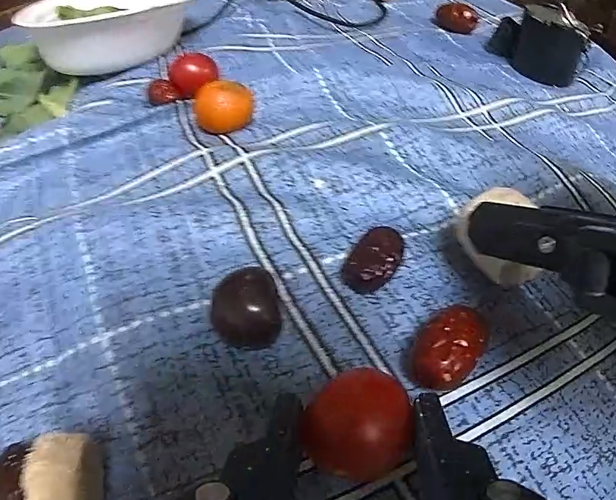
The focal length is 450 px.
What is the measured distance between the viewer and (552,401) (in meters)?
0.13

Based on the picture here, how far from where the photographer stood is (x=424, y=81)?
0.28 m

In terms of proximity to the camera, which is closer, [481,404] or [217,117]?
[481,404]

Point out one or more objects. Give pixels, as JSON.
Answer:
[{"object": "pale cylinder", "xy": [496, 272]}]

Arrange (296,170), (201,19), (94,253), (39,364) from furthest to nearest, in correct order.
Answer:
1. (201,19)
2. (296,170)
3. (94,253)
4. (39,364)

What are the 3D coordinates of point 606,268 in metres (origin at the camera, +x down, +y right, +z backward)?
(0.003, 0.059, -0.076)

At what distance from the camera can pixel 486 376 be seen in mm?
143

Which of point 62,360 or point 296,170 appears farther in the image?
point 296,170

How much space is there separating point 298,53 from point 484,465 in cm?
30.4

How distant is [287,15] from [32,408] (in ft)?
1.21

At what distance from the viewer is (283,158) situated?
8.65 inches

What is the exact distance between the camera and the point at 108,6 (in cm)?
30.4

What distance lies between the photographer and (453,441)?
9.0cm

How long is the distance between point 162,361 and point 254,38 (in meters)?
0.28

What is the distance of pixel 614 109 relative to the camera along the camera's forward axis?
286mm

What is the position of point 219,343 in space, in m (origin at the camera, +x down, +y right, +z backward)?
(0.032, -0.031, -0.153)

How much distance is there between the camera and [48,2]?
11.52 inches
